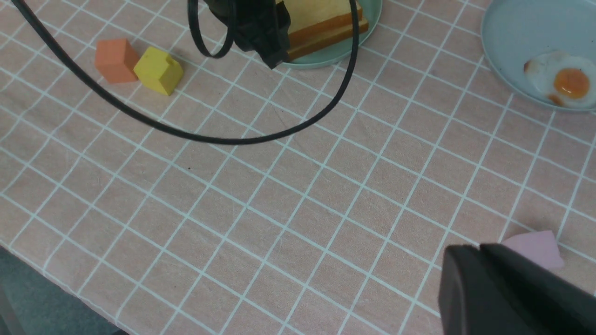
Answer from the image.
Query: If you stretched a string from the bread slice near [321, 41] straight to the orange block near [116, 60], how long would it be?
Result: 235 millimetres
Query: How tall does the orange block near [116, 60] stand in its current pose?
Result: 37 millimetres
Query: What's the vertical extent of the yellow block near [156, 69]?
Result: 36 millimetres
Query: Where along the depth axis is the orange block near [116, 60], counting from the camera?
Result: 481 millimetres
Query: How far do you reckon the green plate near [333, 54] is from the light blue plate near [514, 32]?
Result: 219 millimetres
